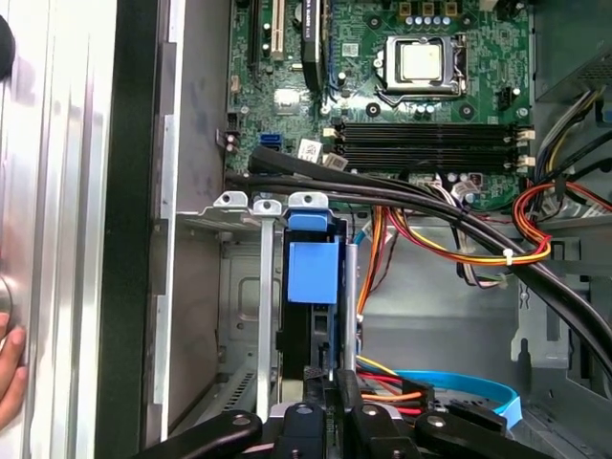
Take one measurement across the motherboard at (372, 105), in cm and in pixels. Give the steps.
Physical size ≈ 24.5 cm
Edges: (227, 105), (529, 105)
Apparent size = 529 - 227 = 302 px
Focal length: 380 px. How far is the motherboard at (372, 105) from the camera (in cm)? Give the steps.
Depth = focal length · physical size / apparent size = 380 · 24.5 / 302 = 30.8 cm
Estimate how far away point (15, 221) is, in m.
0.34
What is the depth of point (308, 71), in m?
0.26
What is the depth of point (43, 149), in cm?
34.1
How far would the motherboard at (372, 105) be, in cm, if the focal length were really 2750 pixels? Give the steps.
Depth = focal length · physical size / apparent size = 2750 · 24.5 / 302 = 223.1 cm
